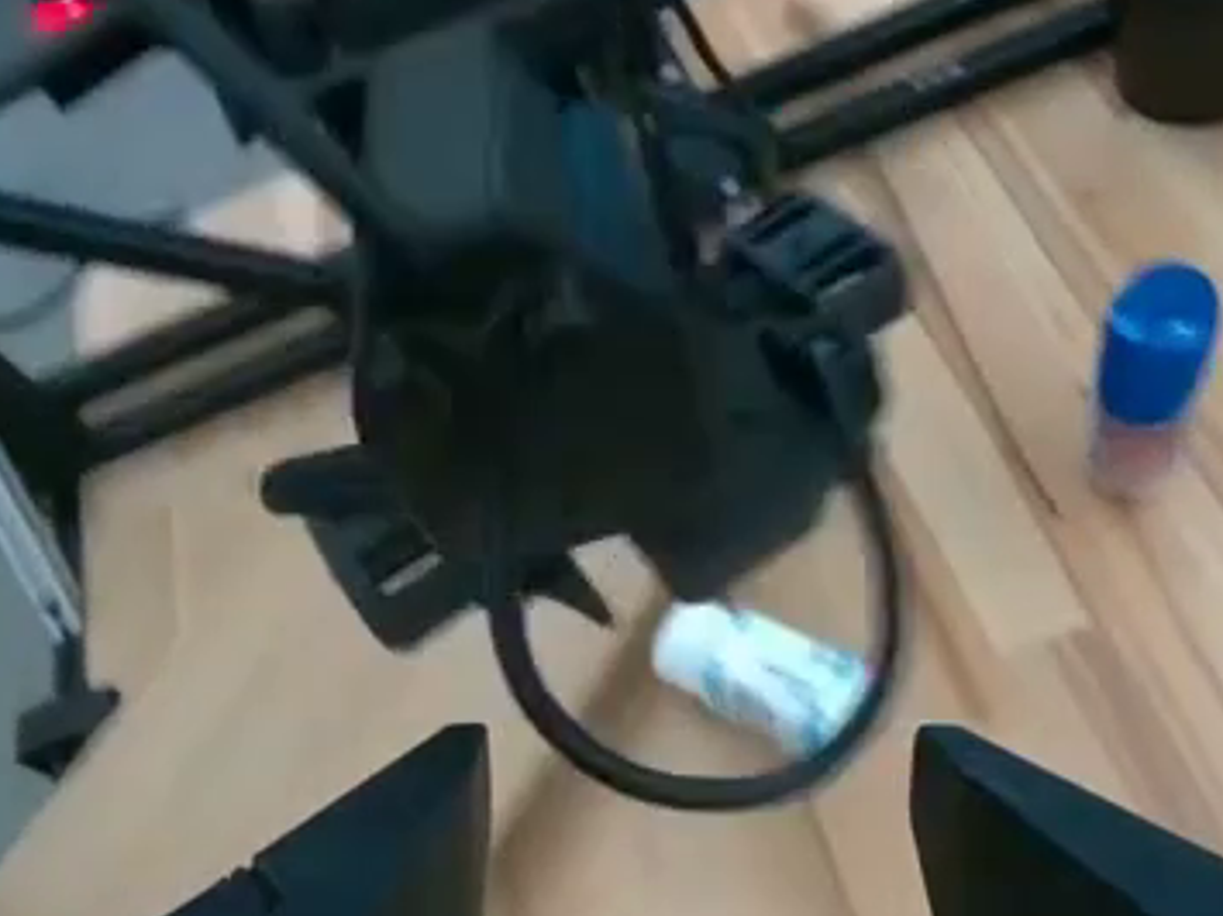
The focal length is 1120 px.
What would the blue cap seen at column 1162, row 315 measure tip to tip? Somewhere around 62 millimetres.
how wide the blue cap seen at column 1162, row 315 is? 37 millimetres, roughly.
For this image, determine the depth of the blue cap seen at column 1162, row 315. It's roughly 417 millimetres from the lens.
